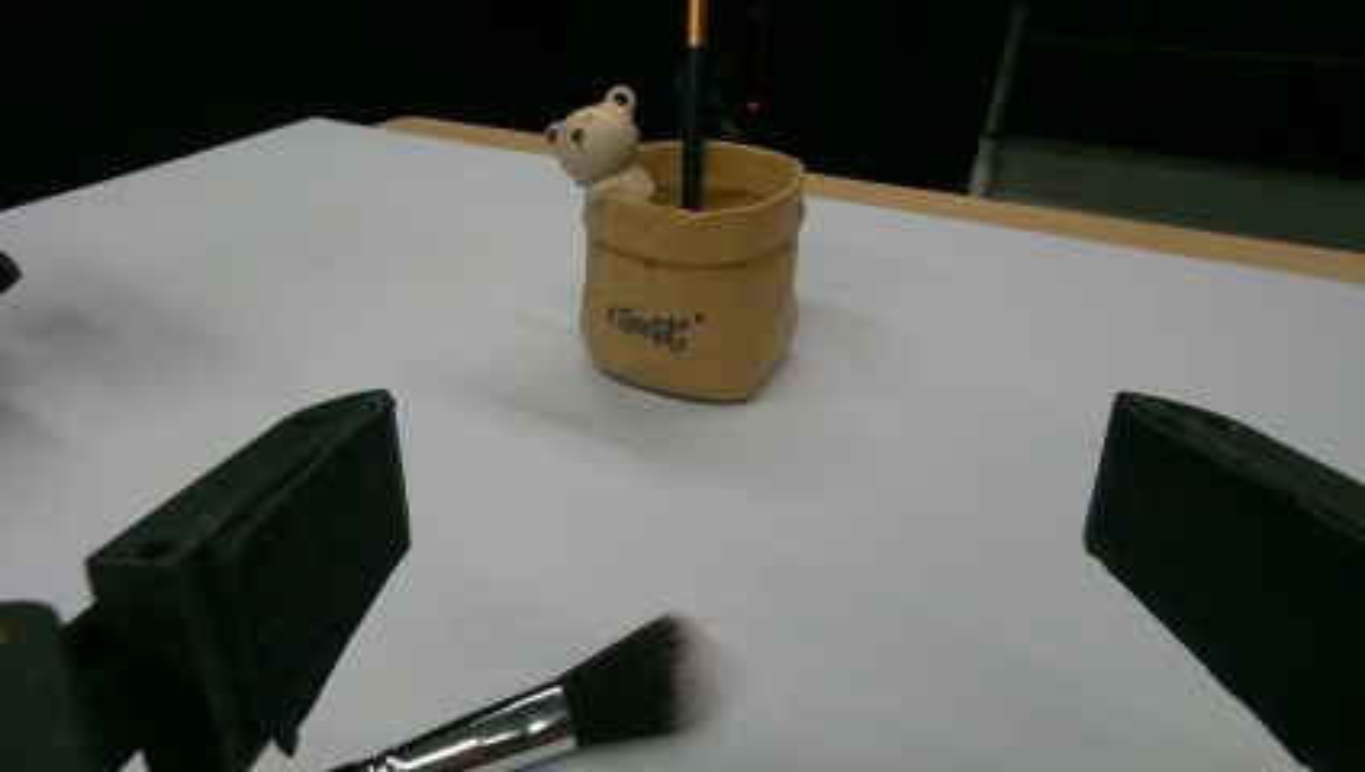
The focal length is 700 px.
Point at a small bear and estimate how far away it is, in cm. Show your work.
Position in the image: (593, 136)
Opposite edges: (589, 106), (607, 194)
Apparent span = sqrt((607 - 589)^2 + (194 - 106)^2) = 90 px
Physical span: about 2.8 cm
Depth = focal length * physical span / apparent span = 700 * 2.8 / 90 = 21.8 cm
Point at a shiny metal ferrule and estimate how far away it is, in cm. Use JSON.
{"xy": [510, 735], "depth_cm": 15.2}
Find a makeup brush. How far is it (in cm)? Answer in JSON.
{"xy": [629, 696], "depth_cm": 15.4}
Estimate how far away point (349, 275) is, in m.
0.37
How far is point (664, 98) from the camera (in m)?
1.61
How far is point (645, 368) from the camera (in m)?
0.26
